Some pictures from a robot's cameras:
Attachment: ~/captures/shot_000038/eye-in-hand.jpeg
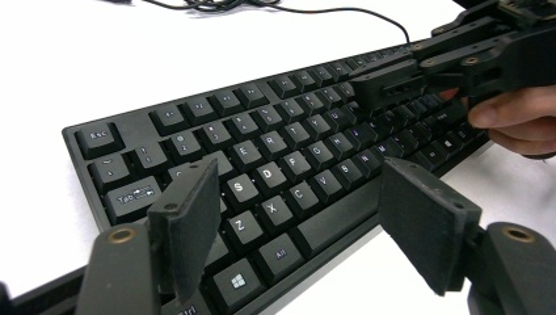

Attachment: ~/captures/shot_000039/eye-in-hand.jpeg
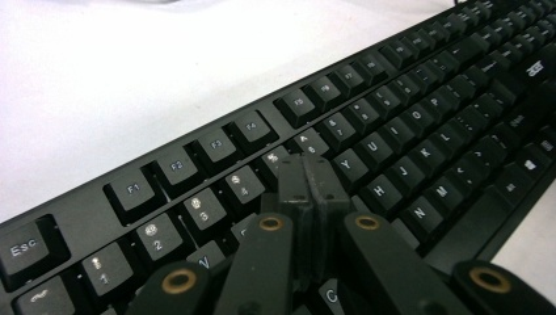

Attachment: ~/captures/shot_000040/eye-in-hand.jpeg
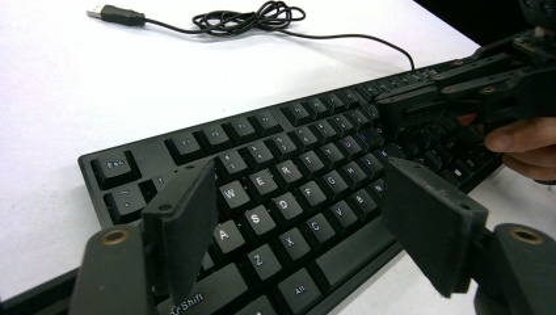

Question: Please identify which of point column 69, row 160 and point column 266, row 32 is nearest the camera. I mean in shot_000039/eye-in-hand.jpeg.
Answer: point column 69, row 160

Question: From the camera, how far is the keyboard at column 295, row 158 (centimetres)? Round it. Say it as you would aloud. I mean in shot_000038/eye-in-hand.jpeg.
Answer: seventeen centimetres

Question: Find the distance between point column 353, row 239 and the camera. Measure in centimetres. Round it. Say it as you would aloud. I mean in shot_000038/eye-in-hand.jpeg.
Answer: sixteen centimetres

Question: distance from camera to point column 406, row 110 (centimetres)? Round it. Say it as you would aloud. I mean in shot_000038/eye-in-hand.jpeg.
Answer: twenty-three centimetres

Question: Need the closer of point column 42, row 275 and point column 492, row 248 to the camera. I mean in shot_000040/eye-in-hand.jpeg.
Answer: point column 492, row 248

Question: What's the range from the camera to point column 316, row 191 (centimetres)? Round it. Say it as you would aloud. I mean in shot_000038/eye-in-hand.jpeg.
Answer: seventeen centimetres

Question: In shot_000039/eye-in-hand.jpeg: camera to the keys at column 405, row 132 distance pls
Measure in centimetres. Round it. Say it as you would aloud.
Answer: fifteen centimetres

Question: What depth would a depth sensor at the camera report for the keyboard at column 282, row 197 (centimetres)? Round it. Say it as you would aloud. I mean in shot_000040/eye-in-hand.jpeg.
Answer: sixteen centimetres

